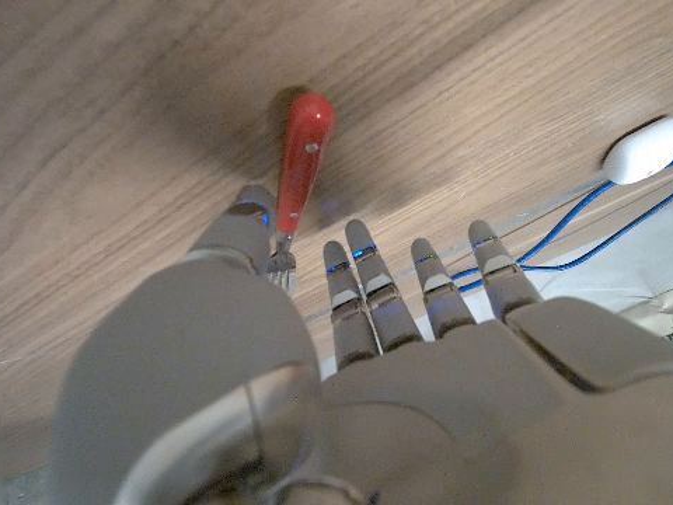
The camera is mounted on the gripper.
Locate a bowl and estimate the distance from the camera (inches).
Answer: not visible
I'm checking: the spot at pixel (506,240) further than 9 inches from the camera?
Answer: yep
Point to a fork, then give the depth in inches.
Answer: (297,162), 5.5 inches
